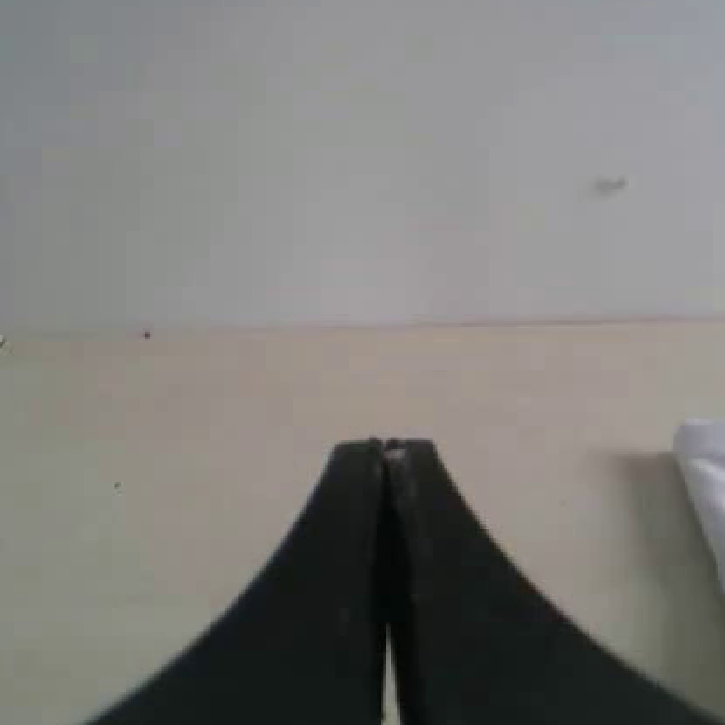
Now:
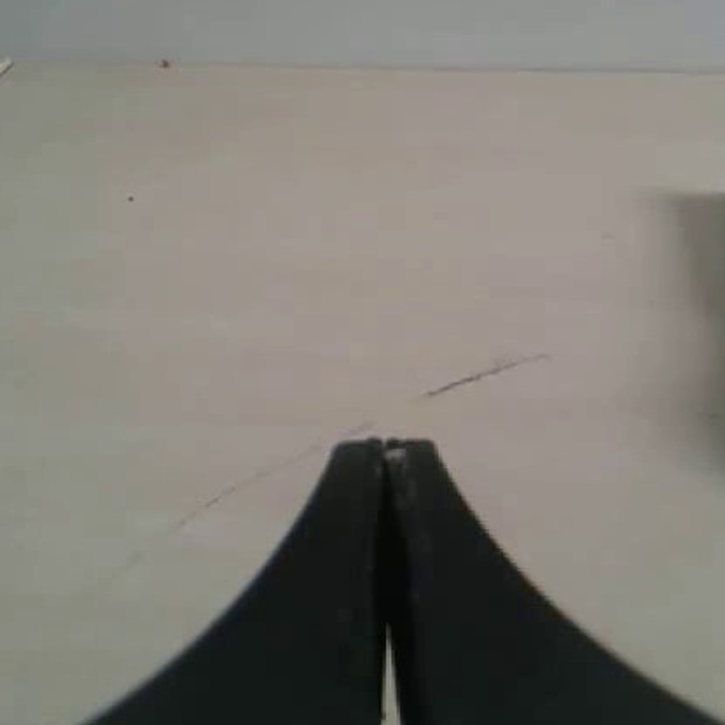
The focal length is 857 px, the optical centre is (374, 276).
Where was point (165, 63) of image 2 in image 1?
[146, 334]
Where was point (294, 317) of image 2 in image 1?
hidden
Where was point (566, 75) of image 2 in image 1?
[516, 329]
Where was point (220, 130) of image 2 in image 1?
[200, 402]
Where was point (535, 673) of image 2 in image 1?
on the gripper
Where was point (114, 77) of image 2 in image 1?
[99, 350]
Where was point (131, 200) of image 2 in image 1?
[116, 484]
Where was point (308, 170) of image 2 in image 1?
[282, 442]
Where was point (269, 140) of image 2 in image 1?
[246, 411]
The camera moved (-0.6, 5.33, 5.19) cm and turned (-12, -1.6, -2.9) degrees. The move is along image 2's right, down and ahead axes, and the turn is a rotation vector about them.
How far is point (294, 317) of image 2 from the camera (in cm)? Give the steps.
In image 1: hidden, so can't triangulate
Estimated depth ≈ 42.7 cm
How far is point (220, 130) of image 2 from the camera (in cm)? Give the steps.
In image 1: (200, 402)
Lens distortion: small
With the camera's turn undone = (200, 402) rotated by (12, 1.6, 2.9) degrees = (225, 213)
Disparity in y = 213 - 130 = 83 px
Pixels from centre = 213 - 276 = -63 px
Depth = (focal length × move down - pixels from centre × move ahead) / disparity = (857 × 5.33 - (-63) × 5.19) / 83 = (4567.81 - (-326.97)) / 83 = 4894.78 / 83 = 59.0 cm
